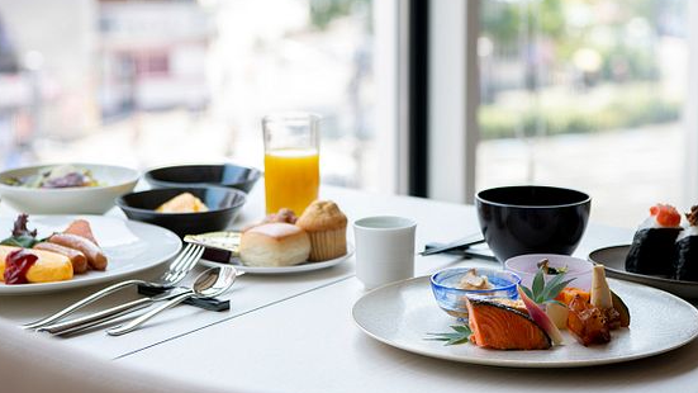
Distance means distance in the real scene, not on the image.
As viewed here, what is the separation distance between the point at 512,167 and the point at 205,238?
6.49ft

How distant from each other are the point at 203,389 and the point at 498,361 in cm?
44

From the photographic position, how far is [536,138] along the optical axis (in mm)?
3259

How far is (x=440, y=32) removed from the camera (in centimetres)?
260

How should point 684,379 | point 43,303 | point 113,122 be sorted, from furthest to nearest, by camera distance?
point 113,122, point 43,303, point 684,379

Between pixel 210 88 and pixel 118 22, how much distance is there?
0.50 metres

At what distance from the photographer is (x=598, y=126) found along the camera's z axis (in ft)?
11.8

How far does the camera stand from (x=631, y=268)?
4.02ft

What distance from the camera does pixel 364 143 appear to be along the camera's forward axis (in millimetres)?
2973

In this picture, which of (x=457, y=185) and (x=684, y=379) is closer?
(x=684, y=379)

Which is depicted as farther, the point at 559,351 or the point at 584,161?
the point at 584,161

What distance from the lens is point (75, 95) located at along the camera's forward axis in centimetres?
345

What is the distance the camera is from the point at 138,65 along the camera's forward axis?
3532 millimetres

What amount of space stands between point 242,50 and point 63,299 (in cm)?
216

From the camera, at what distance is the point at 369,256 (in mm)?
1208

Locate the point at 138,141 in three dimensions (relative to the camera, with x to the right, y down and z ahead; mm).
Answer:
(-703, -184, 3394)

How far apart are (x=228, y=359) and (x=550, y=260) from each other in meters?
0.40

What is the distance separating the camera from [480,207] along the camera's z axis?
1.25 meters

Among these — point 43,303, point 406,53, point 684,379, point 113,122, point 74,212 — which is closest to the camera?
point 684,379

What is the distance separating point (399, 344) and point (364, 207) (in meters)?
0.71

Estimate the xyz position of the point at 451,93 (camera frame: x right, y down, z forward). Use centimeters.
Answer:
(26, -27, 260)

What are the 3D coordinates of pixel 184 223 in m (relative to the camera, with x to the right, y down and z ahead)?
(-0.23, 0.04, 1.40)

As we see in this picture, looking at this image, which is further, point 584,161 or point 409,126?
point 584,161
